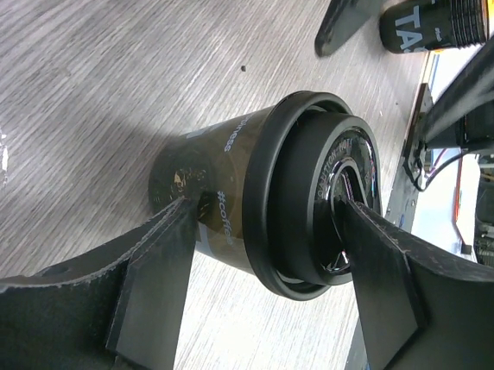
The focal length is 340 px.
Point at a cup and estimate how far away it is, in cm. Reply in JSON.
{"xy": [265, 172], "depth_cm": 11.4}
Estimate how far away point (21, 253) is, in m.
0.141
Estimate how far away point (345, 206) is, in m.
0.136
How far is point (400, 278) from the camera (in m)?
0.078
